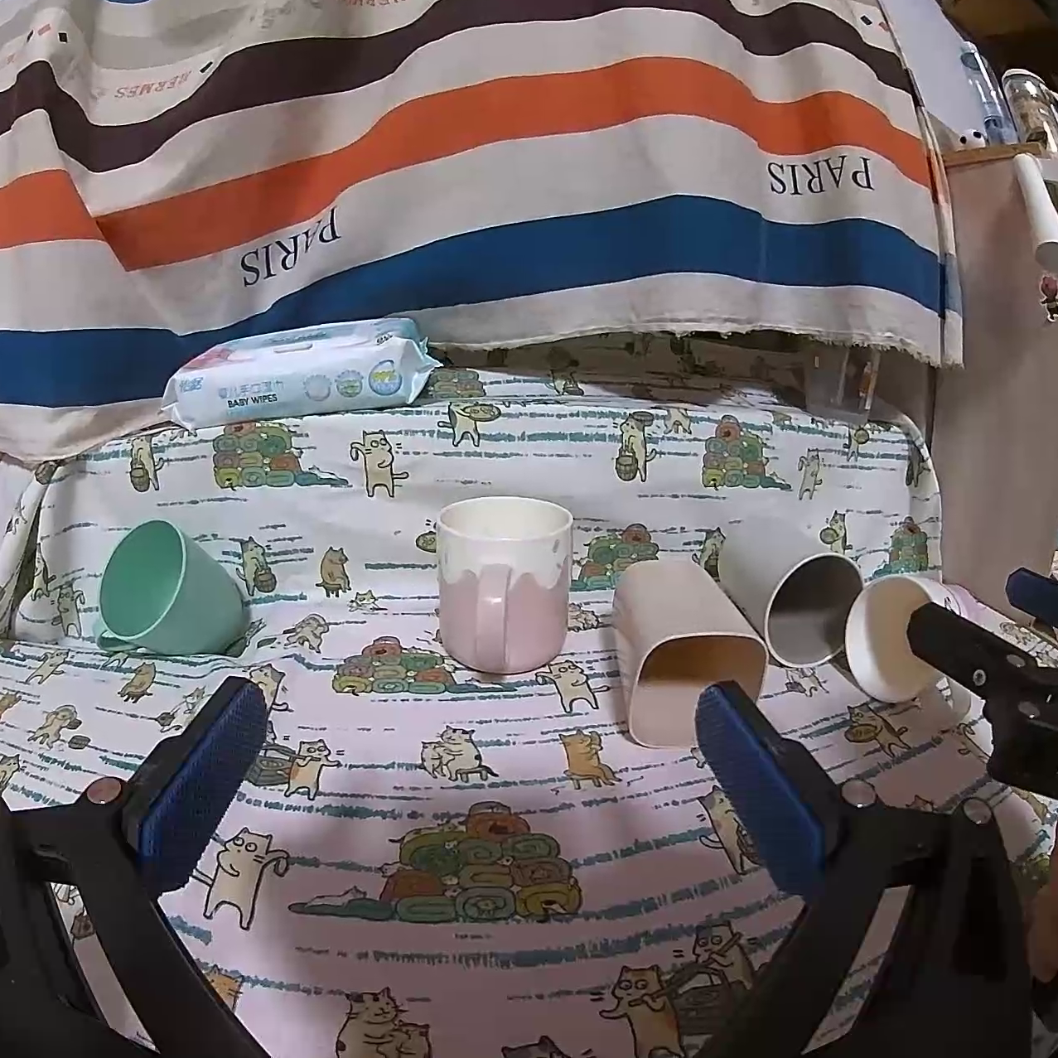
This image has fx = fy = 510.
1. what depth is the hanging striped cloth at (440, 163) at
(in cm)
~34.0 centimeters
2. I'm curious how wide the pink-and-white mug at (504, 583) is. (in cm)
~7.7 centimeters
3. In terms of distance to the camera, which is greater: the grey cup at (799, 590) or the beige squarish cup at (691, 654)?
the grey cup
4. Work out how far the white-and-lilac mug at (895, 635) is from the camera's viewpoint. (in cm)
~24.7 centimeters
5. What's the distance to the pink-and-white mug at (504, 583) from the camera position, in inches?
~10.6 inches
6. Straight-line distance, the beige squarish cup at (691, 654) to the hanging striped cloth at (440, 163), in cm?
~41.6 centimeters
